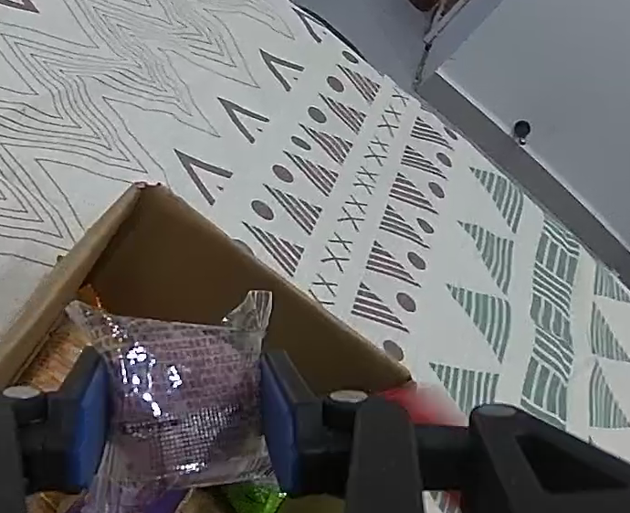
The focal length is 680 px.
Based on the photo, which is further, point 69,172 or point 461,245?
point 461,245

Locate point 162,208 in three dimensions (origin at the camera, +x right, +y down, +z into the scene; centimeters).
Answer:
(-6.4, -2.0, 28.0)

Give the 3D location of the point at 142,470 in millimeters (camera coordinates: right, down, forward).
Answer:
(-34, 44, 132)

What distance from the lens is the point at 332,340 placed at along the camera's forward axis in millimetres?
300

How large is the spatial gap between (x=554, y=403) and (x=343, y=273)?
22.6cm

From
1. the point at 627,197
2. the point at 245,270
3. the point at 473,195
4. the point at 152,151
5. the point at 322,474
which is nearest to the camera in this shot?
the point at 322,474

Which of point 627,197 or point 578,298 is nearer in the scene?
point 578,298

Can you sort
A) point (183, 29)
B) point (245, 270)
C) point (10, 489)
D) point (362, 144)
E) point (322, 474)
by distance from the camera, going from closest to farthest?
1. point (10, 489)
2. point (322, 474)
3. point (245, 270)
4. point (183, 29)
5. point (362, 144)

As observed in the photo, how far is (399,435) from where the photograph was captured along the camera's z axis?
0.313 ft

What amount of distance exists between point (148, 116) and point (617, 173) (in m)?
1.493

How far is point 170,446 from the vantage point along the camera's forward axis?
0.133 metres

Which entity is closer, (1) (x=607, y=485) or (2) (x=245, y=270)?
(1) (x=607, y=485)

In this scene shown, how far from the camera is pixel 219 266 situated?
291 millimetres

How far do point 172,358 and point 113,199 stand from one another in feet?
0.873

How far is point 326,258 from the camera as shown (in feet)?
1.544

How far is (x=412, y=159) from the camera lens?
0.595 m

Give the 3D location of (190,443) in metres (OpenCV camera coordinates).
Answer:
(-0.024, 0.039, 0.134)

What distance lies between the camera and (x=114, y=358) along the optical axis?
0.134 metres

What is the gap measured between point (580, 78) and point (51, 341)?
4.938 feet

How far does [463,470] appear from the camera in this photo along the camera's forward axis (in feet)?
0.332

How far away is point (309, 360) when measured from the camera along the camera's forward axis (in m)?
0.310

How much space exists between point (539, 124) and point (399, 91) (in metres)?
1.105

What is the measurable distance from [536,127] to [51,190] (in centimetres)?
147.3
